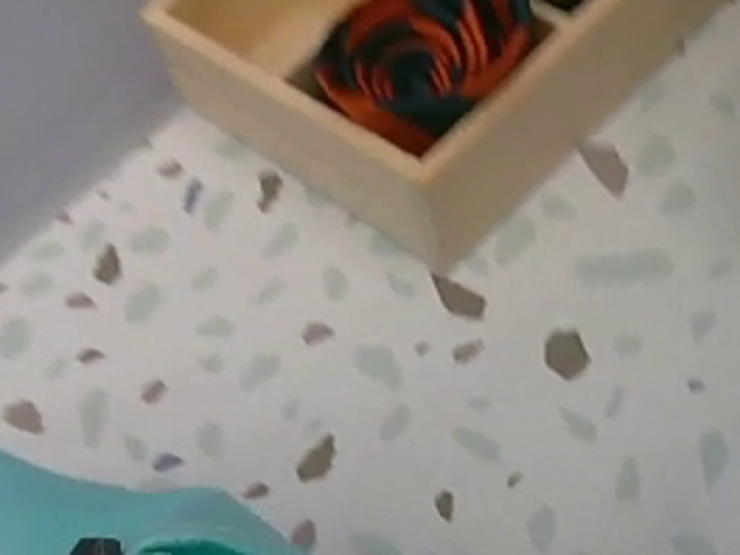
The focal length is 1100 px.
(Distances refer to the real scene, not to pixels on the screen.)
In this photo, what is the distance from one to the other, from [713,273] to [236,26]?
0.218 meters

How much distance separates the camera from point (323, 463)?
0.379 meters

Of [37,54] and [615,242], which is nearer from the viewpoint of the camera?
[615,242]

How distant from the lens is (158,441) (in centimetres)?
39.8

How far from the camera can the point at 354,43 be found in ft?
1.368

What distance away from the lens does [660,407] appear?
0.367 meters

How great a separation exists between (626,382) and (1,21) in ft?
0.926

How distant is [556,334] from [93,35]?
241 mm

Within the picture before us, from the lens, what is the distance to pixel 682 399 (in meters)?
0.367

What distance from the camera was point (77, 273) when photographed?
453 mm

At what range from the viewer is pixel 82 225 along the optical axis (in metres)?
0.468

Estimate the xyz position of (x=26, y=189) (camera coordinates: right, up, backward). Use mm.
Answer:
(-155, 41, -484)

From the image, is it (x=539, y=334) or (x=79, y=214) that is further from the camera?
(x=79, y=214)

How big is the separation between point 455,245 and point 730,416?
0.109m

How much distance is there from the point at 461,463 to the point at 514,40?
0.468 feet

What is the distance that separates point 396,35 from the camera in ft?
1.372

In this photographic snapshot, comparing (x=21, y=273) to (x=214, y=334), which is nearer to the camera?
(x=214, y=334)

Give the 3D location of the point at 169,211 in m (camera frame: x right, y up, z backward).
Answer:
(-0.085, 0.028, -0.461)

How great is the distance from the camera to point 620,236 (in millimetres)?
407

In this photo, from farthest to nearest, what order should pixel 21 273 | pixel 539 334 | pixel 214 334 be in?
pixel 21 273, pixel 214 334, pixel 539 334

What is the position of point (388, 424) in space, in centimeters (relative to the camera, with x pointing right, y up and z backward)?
(0.6, -5.1, -38.3)

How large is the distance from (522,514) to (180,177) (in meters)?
0.211

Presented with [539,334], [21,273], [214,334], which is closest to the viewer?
[539,334]
